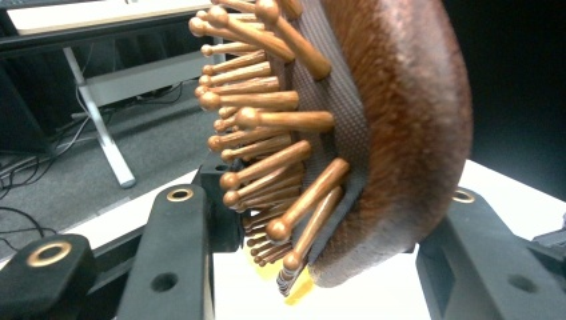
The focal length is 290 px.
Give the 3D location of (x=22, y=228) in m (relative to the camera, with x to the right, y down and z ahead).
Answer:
(-1.070, 0.281, 1.179)

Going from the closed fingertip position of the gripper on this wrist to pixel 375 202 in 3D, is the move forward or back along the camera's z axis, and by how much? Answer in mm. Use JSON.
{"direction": "back", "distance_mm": 54}

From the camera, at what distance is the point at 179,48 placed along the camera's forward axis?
1.862 m

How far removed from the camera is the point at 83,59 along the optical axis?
5.015 feet

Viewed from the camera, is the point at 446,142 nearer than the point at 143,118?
Yes

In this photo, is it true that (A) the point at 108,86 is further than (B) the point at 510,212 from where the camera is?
Yes

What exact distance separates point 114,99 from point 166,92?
561mm

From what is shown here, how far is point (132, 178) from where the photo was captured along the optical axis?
1348 millimetres

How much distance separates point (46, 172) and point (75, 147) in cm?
20.7

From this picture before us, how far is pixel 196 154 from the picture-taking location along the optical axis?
154.2cm

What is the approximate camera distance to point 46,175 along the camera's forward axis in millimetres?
1399

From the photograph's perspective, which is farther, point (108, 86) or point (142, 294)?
point (108, 86)

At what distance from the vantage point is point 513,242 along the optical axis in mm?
61

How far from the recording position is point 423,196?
0.052 metres

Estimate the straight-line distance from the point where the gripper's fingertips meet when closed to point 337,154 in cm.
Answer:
4.3

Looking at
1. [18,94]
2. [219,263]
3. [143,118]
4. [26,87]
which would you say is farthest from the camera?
[143,118]

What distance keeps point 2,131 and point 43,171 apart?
0.251 m

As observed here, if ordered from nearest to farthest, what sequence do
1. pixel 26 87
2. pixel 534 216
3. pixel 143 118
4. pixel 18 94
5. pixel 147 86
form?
pixel 534 216
pixel 18 94
pixel 26 87
pixel 147 86
pixel 143 118

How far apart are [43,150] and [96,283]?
5.318ft

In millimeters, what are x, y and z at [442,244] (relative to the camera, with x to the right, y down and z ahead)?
(38, 20, 69)

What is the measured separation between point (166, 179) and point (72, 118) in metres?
0.808

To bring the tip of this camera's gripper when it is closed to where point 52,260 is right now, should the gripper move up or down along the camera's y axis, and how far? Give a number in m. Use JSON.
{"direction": "down", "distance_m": 0.018}

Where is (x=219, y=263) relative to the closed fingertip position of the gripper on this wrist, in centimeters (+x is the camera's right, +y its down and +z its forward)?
(-8.9, 12.6, 24.7)

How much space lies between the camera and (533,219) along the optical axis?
1.365 ft

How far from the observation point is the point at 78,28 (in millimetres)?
805

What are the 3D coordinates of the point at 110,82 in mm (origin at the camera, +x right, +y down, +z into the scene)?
(-871, -395, 1448)

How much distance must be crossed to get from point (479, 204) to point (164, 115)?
6.436 ft
